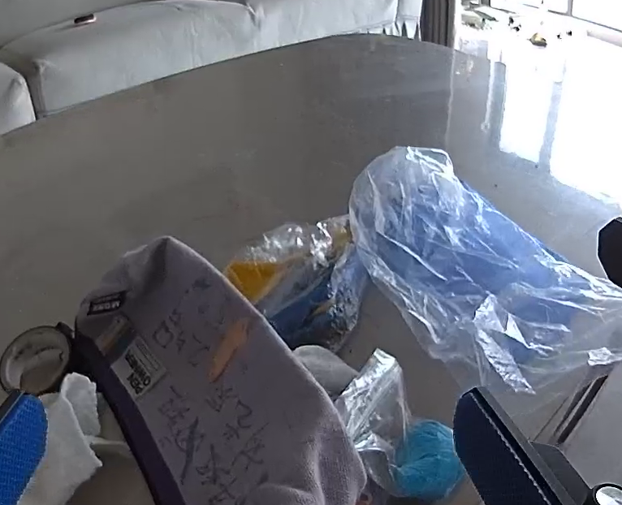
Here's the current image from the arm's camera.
Question: Give me the depth of the point at (593, 431).
Answer: Seen from the camera, the point at (593, 431) lies at a depth of 22.8 centimetres.

Question: what is distance of the point at (313, 187) to the camera
Answer: The range from the camera to the point at (313, 187) is 42.6 centimetres.

Question: Work out how much farther the point at (5, 13) lies from the camera than the point at (180, 301) does.
Answer: In this image, the point at (5, 13) is behind the point at (180, 301) by roughly 108.1 centimetres.

Question: The point at (42, 471) is how far from the camera?
Answer: Looking through the camera, the point at (42, 471) is about 17.4 centimetres away.

Question: For the point at (366, 87) and the point at (553, 205), which is farther from the camera?
Answer: Of the point at (366, 87) and the point at (553, 205), the camera is farther from the point at (366, 87).

